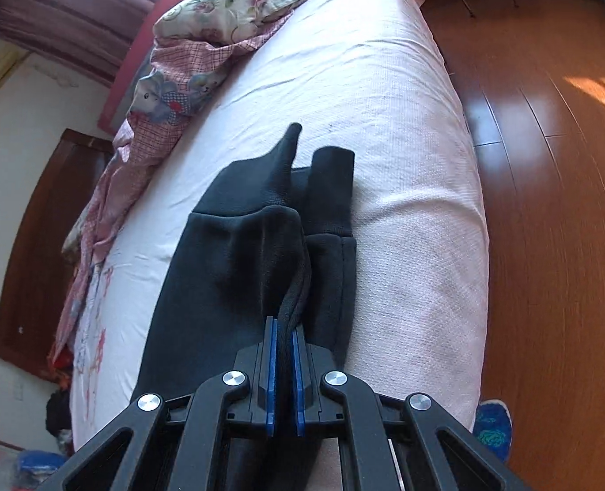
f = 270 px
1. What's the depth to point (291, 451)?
9.6 centimetres
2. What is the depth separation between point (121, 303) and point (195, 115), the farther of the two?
8.3 centimetres
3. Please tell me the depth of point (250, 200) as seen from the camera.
15.3 centimetres
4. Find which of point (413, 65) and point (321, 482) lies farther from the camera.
point (413, 65)
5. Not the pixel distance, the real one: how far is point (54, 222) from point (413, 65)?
213.4 centimetres
